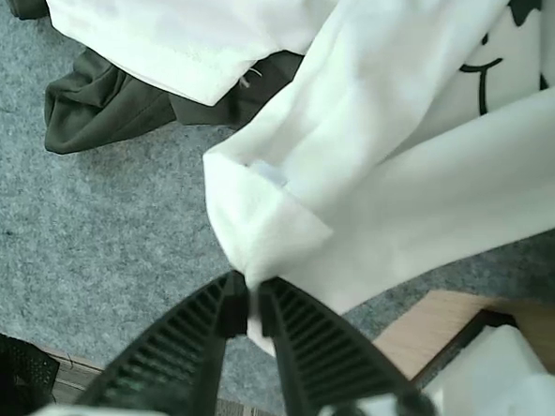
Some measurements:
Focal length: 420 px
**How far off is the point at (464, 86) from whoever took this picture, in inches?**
6.7 in

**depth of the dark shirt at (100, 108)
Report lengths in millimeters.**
227 mm

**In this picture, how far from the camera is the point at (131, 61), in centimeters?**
18.9 cm

